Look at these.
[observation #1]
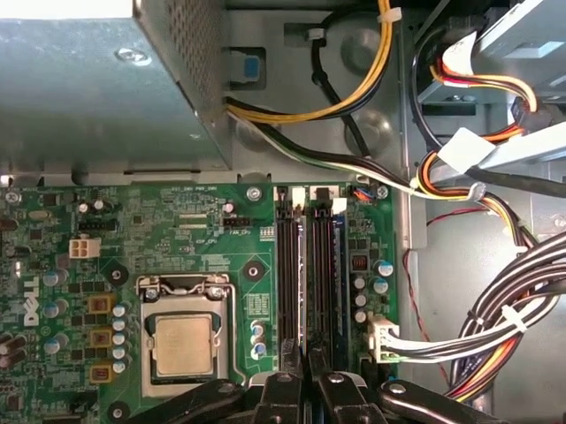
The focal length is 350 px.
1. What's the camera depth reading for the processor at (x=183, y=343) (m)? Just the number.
0.188
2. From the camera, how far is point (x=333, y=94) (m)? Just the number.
0.210
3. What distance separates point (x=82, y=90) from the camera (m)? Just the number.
0.086
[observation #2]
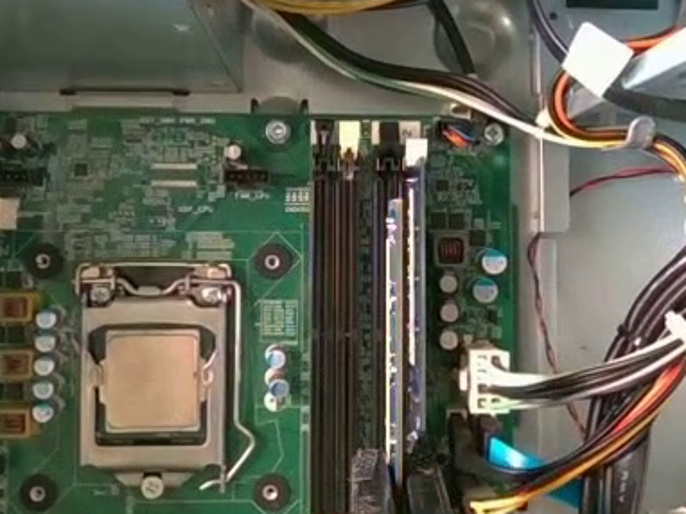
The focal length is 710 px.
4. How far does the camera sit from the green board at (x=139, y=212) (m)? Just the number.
0.237
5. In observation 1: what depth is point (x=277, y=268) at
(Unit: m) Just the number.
0.194
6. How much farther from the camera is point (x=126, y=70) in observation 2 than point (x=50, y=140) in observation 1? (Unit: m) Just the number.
0.084
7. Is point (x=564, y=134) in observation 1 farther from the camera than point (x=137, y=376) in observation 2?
No.
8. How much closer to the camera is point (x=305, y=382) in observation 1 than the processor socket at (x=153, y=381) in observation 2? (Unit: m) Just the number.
0.113
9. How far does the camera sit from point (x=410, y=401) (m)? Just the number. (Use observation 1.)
0.096
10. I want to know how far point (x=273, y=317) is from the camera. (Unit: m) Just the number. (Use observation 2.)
0.239
